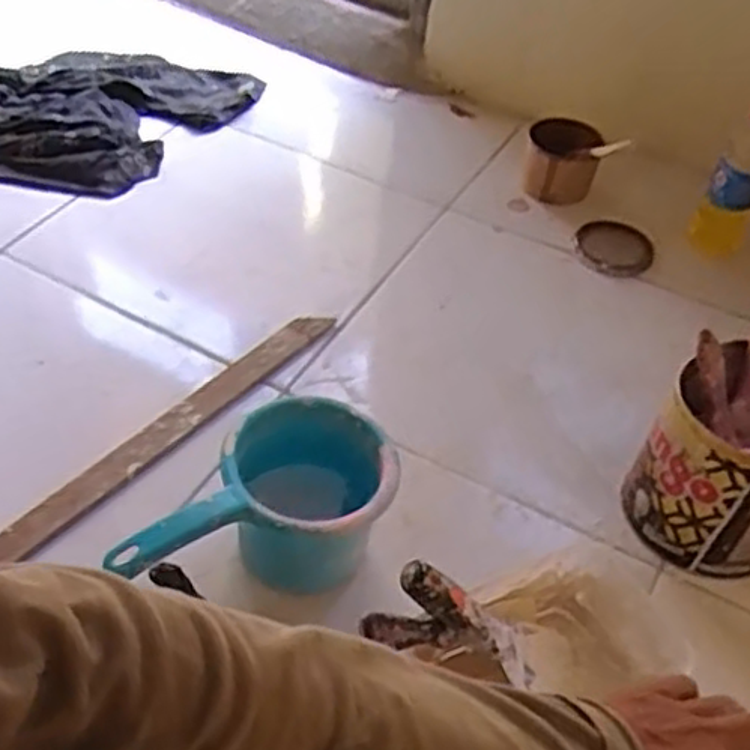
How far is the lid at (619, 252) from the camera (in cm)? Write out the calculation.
Opposite edges: (574, 234), (654, 260)
True span ≈ 10.4 cm
Span in the image = √((654 − 574)² + (260 − 234)²) = 84 px
Focal length ≈ 930 px
Depth = focal length × true span / span in the image = 930 × 10.4 / 84 = 115.1 cm
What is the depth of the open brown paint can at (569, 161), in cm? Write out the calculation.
Opposite edges: (561, 117), (561, 206)
True span ≈ 11.8 cm
Span in the image = 206 − 117 = 89 px
Depth = focal length × true span / span in the image = 930 × 11.8 / 89 = 123.3 cm
